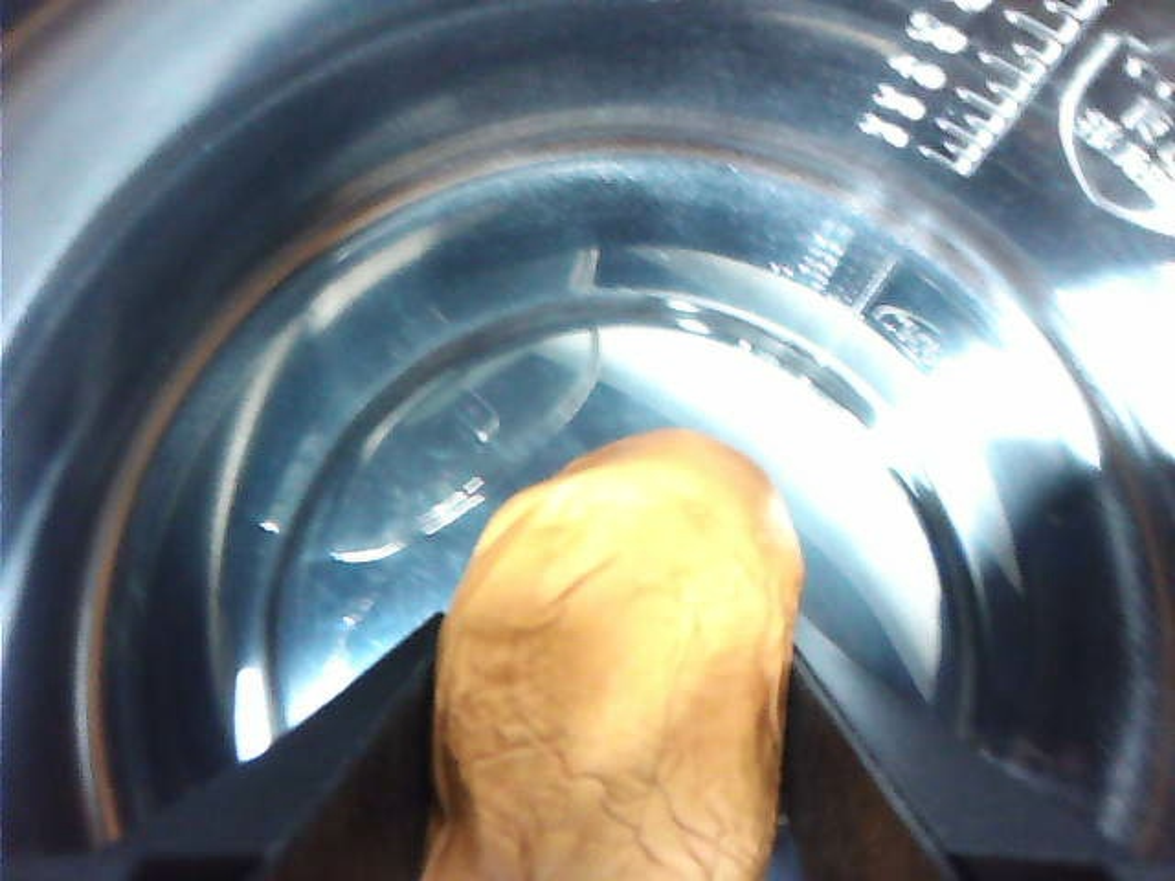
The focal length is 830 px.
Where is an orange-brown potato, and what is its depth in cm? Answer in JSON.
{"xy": [614, 659], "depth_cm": 9.2}
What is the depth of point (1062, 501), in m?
0.139
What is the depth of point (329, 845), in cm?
7.7
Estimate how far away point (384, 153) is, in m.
0.138
